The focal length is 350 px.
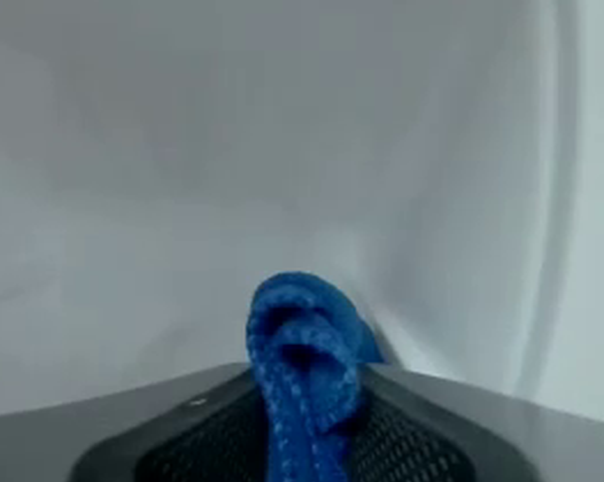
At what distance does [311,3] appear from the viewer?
174mm

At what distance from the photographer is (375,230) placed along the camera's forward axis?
209mm

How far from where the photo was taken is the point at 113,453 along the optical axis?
56 mm

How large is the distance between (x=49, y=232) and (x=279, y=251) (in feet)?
0.496

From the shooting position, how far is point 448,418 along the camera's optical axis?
69mm

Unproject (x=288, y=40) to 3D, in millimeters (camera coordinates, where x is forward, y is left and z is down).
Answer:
(180, 9, -116)

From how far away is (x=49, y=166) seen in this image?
0.192 m

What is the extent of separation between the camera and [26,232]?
197mm

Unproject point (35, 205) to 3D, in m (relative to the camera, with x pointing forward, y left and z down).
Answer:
(0.195, 0.173, -0.018)

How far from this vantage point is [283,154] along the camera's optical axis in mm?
200

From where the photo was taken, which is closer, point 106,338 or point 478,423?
point 478,423

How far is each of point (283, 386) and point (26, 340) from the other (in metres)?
0.218

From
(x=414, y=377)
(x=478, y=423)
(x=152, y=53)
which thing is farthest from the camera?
(x=152, y=53)

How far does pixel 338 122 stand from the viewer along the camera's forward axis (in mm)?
196

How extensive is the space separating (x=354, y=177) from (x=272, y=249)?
0.067 metres

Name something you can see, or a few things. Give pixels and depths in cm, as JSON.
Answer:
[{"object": "bare white inner wall", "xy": [184, 24], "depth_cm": 17.5}, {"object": "cloth", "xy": [306, 425], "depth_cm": 9.5}]

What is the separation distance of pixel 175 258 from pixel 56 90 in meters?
0.131

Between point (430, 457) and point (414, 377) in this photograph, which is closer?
point (430, 457)
